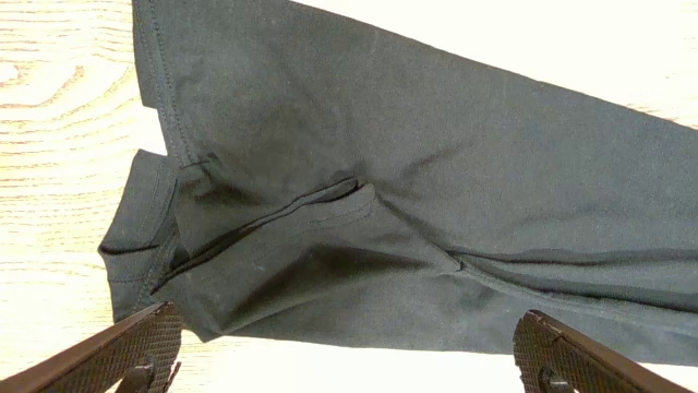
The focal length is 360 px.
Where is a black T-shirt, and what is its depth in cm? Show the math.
Pixel: (398, 194)
Endpoints: (397, 347), (412, 41)
Size in the image = √((412 - 397)² + (347 - 41)²) = 306 px
True size ≈ 21.7 cm
Depth = focal length · true size / size in the image = 360 · 21.7 / 306 = 25.5 cm
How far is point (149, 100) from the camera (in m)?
0.227
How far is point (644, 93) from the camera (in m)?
0.246
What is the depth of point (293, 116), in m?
0.234
